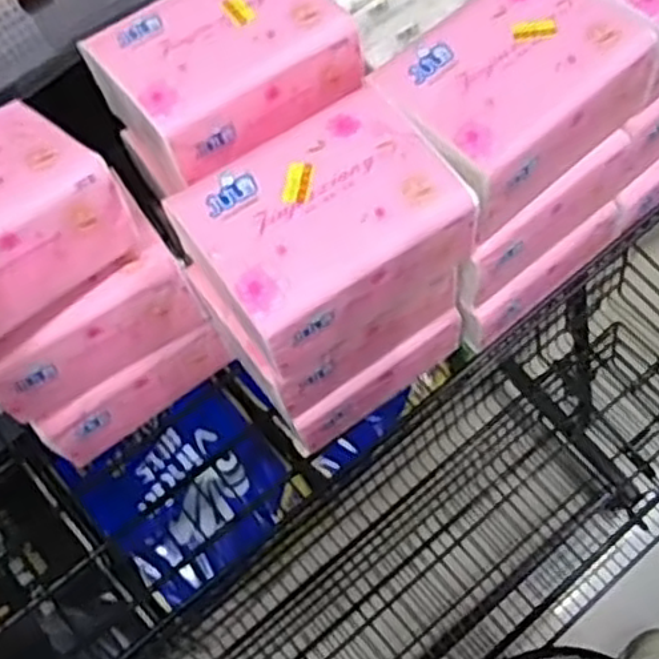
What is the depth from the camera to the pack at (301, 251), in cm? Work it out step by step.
Edge pixels: (230, 309), (447, 162)
Physical size parallel to the image plane ≈ 12.8 cm
Size in the image = √((447 − 230)² + (309 − 162)²) = 262 px
Focal length ≈ 840 px
Distance = focal length × physical size / size in the image = 840 × 12.8 / 262 = 41.0 cm
